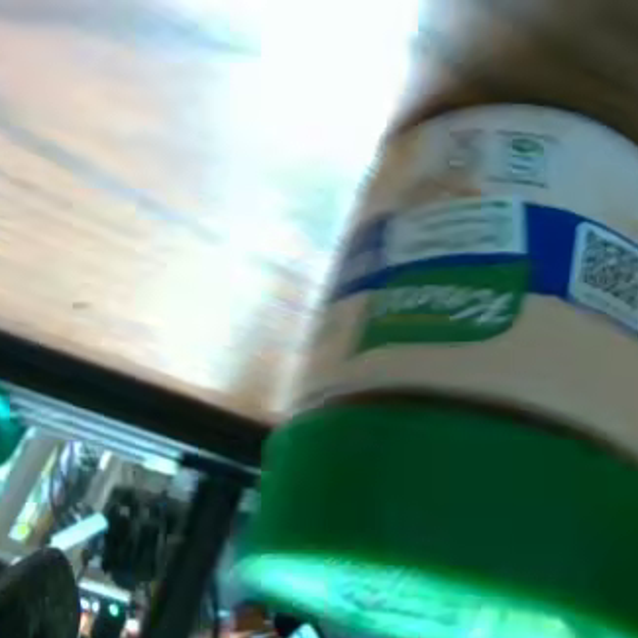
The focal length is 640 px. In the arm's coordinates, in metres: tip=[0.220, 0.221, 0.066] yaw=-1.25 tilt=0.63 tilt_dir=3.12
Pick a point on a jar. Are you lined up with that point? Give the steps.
Jar: at (495, 354)
Where the gripper would land if it went straight down: (379, 584)
Error right in the picture ≈ 0.009 m
Error up in the picture ≈ 0.024 m
Picture right, in the arm's axes = (cos(yaw), sin(yaw)) = (cos(-1.25), sin(-1.25)) = (0.315, -0.949)
Picture up, in the arm's axes = (-sin(yaw), cos(yaw)) = (0.949, 0.315)
Move = error right × picture right + error up × picture up = 0.009 × (0.315, -0.949) + 0.024 × (0.949, 0.315) = (0.026, -0.001) m
New position = tip + move = (0.220, 0.221) + (0.026, -0.001) = (0.246, 0.220) m
Length of the move = √(0.026² + (-0.001)²) = 0.026 m
Lined up (within 0.02 m)? 0.026 ≥ 0.02, so no
